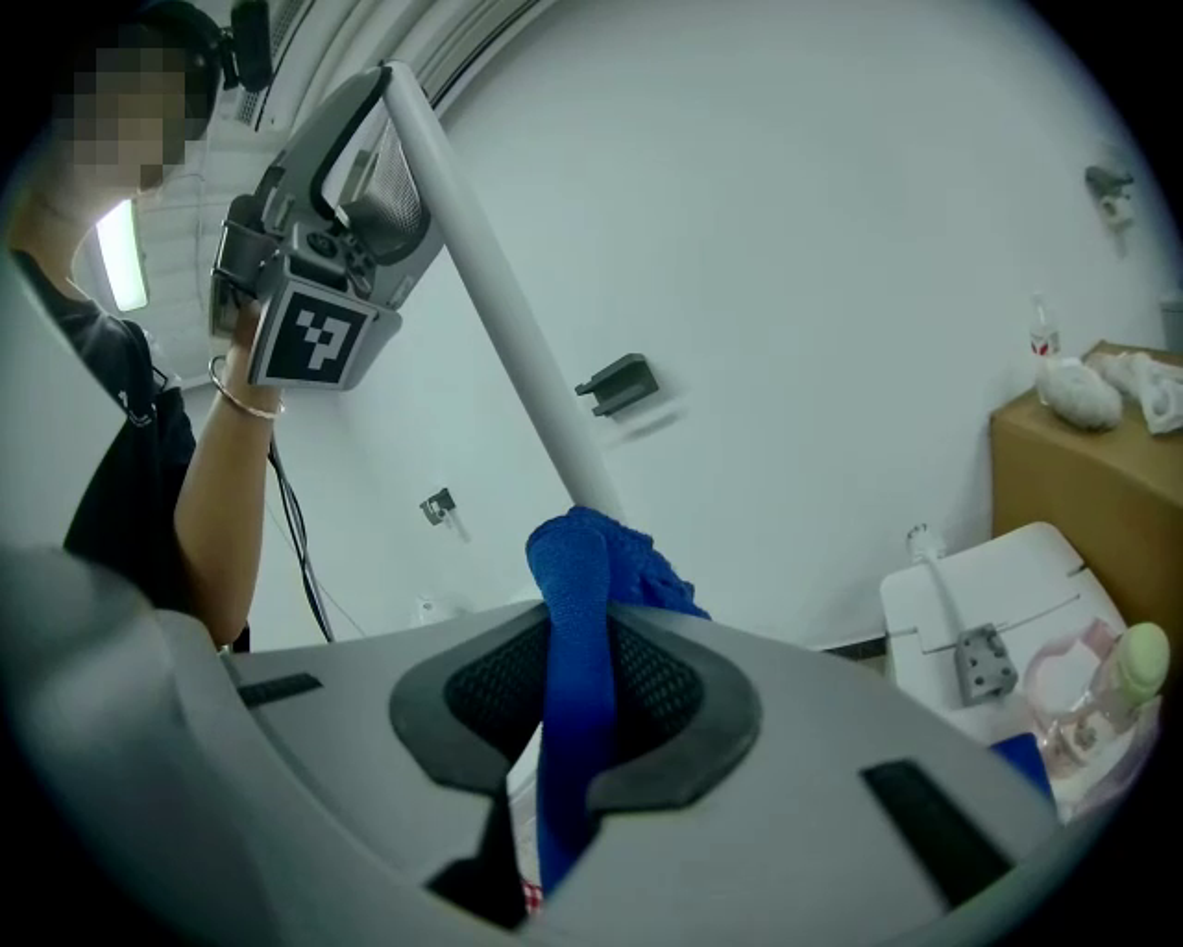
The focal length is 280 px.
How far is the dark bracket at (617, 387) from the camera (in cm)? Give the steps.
Physical size ≈ 15.7 cm
Opposite edges: (596, 400), (650, 367)
Size in pixels = √((650 − 596)² + (400 − 367)²) = 63 px
Distance from the camera = focal length × physical size ÷ size in pixels = 280 × 15.7 ÷ 63 = 69.8 cm
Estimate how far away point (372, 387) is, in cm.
147.9
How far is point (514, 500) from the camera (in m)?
1.083
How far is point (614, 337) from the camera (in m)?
0.687
